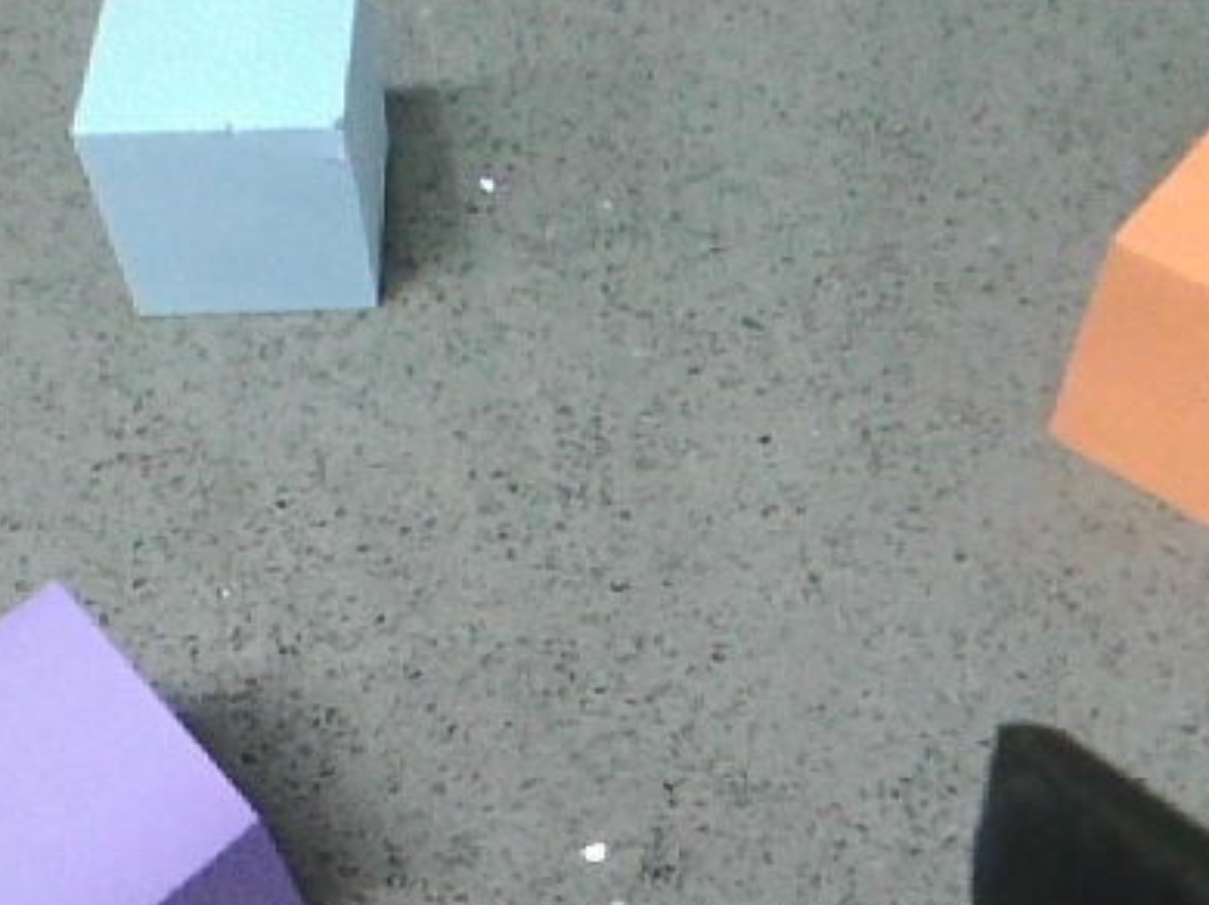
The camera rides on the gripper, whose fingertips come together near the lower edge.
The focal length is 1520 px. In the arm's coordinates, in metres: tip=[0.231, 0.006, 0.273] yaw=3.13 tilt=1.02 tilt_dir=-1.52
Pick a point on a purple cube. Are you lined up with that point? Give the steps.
Purple cube: at (44, 869)
Going straight down, the gripper lands: below the image
Error right in the image ≈ -0.079 m
Error up in the image ≈ 0.046 m
Image right, in the arm's axes = (cos(yaw), sin(yaw)) = (cos(3.13), sin(3.13)) = (-1.000, 0.012)
Image up, in the arm's axes = (-sin(yaw), cos(yaw)) = (-0.012, -1.000)
Move = error right · image right + error up · image up = -0.079 · (-1.000, 0.012) + 0.046 · (-0.012, -1.000) = (0.078, -0.047) m
New position = tip + move = (0.231, 0.006) + (0.078, -0.047) = (0.309, -0.041) m
Distance to move = √(0.078² + (-0.047)²) = 0.091 m
Lined up (within 0.02 m)? 0.091 ≥ 0.02, so no
